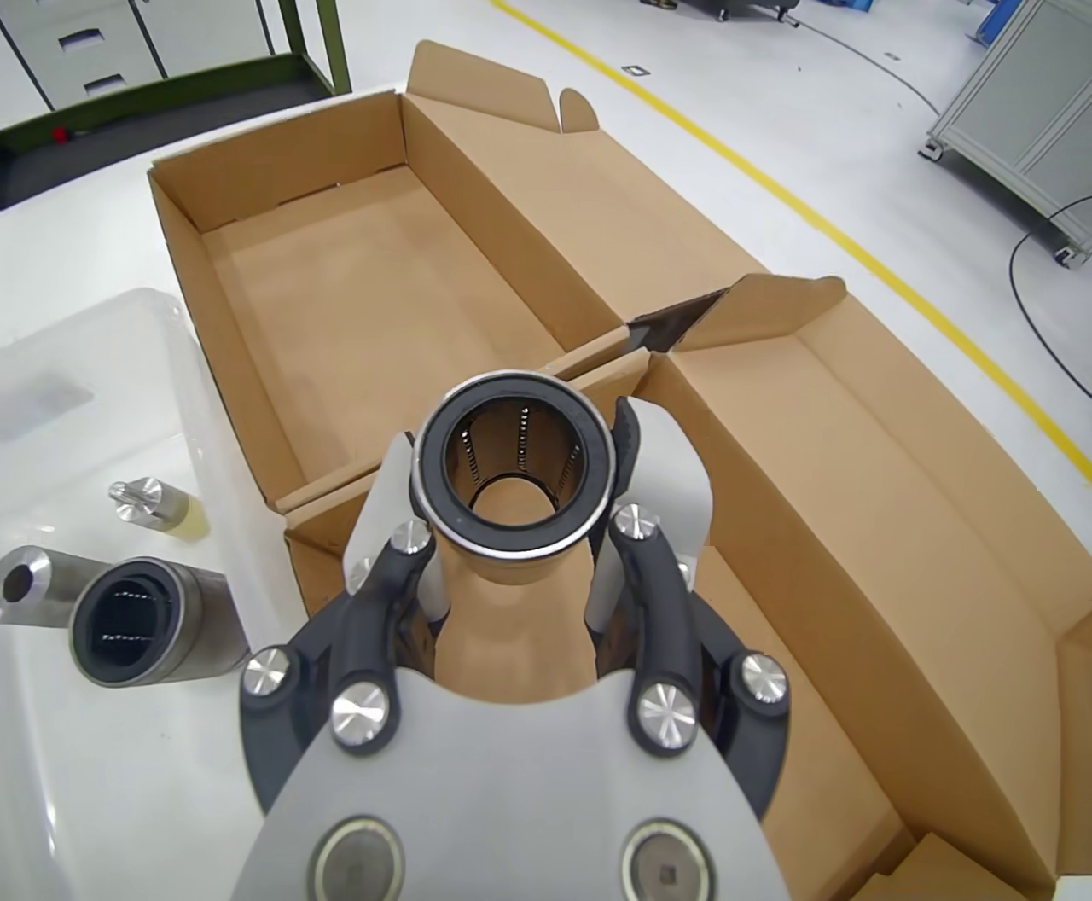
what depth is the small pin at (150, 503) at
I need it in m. Roughly 0.202 m from the viewpoint.
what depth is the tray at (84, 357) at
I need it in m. Roughly 0.200 m from the viewpoint.
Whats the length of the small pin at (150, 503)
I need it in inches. Approximately 1.5 in.
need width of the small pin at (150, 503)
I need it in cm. Just about 2.6 cm.
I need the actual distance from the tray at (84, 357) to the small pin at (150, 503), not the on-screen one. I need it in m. Best guess: 0.086 m.
